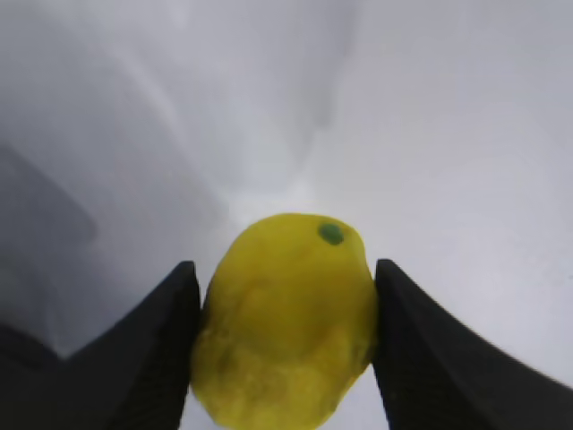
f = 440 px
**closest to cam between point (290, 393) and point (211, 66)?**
Point (290, 393).

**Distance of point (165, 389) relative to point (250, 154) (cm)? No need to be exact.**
11 cm.

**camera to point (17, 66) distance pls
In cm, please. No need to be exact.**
18 cm.

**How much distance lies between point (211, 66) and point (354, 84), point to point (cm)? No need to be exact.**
5 cm.

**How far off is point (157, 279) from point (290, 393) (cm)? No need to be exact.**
14 cm.

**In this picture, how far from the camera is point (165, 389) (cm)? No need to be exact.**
9 cm.

